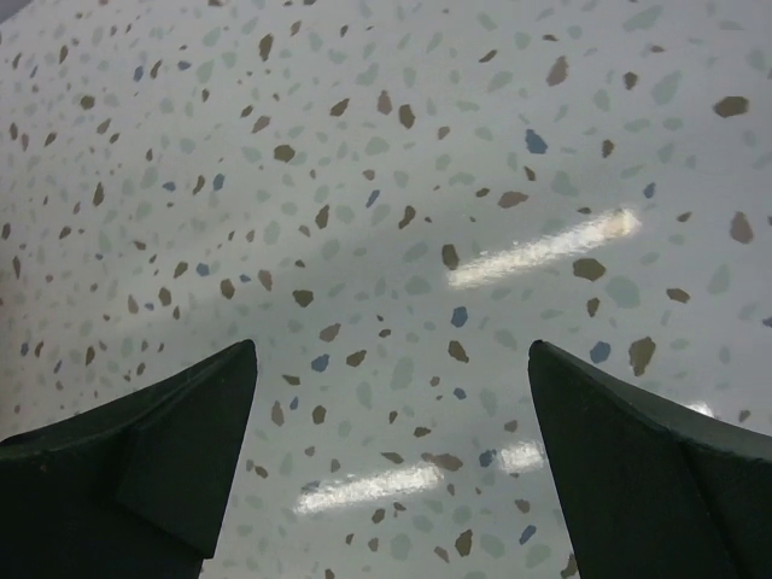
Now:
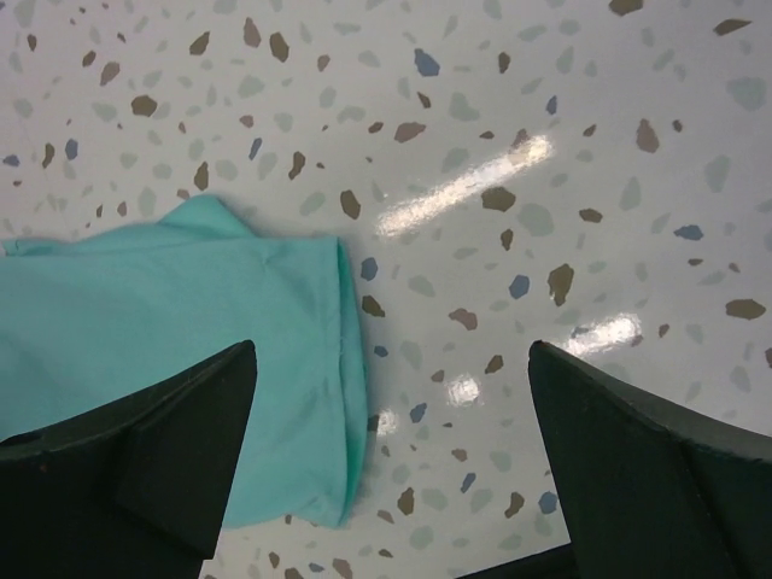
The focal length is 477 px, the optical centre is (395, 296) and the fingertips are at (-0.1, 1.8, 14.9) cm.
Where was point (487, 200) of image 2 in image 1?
[578, 269]
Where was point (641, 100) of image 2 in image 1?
[737, 194]
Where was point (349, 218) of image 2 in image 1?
[447, 269]
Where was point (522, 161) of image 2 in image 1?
[616, 237]
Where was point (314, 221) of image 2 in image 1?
[415, 267]
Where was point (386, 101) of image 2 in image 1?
[495, 171]
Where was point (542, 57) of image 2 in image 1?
[644, 147]
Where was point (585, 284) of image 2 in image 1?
[666, 359]
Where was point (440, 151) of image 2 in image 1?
[539, 219]
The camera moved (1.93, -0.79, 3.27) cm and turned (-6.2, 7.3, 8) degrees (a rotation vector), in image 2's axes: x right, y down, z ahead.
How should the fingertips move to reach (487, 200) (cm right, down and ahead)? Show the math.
Same point in image 1: (578, 269)
Lens distortion: small
With the camera's turn undone = (578, 269) rotated by (6.2, -7.3, -8) degrees = (505, 198)
Parallax in x = 505 − 487 = 18 px
Pixels from centre = 505 − 395 = 110 px
Depth = (focal length × move right − pixels from centre × move ahead) / parallax = (477 × 1.93 − 110 × 3.27) / 18 = (920.61 − 359.7) / 18 = 560.91 / 18 = 31.2 cm
Right of the camera = (x − centre x) × depth / focal length = (487 − 395) × 31.2 / 477 = 6.0 cm
Down from the camera = (y − centre y) × depth / focal length = (200 − 296) × 31.2 / 477 = -6.3 cm
Offset = (right, down, depth) − fingertips = (6.0, -6.3, 31.2) − (-0.1, 1.8, 14.9) = (6.1, -8.1, 16.3) cm
Between the fingers? no
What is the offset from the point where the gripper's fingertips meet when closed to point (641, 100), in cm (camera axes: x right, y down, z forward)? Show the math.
Same point in image 1: (737, 194)
Lens distortion: small
With the camera's turn undone = (737, 194) rotated by (6.2, -7.3, -8) degrees = (642, 108)
Parallax in y = 108 − 100 = 8 px, too small to triangulate
Estimated depth ≈ 28.2 cm
Right of the camera ≈ 14.7 cm
Down from the camera ≈ -11.8 cm
Offset = (right, down, depth) − fingertips = (14.7, -11.8, 28.2) − (-0.1, 1.8, 14.9) = (14.8, -13.6, 13.3) cm
Between the fingers? no
